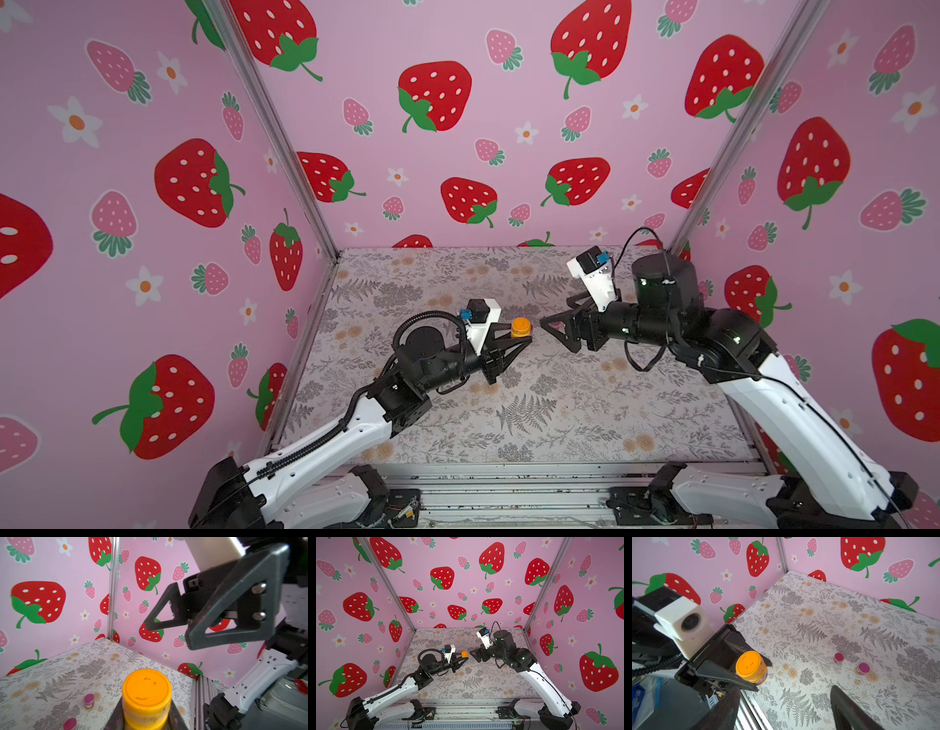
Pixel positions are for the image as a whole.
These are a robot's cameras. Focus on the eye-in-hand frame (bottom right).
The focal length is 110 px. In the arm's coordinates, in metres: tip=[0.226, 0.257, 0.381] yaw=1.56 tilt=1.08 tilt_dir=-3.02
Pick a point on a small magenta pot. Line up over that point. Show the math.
Small magenta pot: at (838, 657)
Spot straight below the gripper: (809, 707)
Error right in the picture: about 0.129 m
Error up in the picture: about 0.150 m
Picture right, in the arm's axes = (cos(yaw), sin(yaw)) = (cos(1.56), sin(1.56)) = (0.011, 1.000)
Picture up, in the arm's axes = (-sin(yaw), cos(yaw)) = (-1.000, 0.011)
Move = error right * picture right + error up * picture up = 0.129 * (0.011, 1.000) + 0.150 * (-1.000, 0.011) = (-0.149, 0.131) m
New position = tip + move = (0.226, 0.257) + (-0.149, 0.131) = (0.077, 0.388) m
Length of the move = sqrt((-0.149)^2 + 0.131^2) = 0.198 m
Lined up already (within 0.02 m)? 0.198 >= 0.02, so no
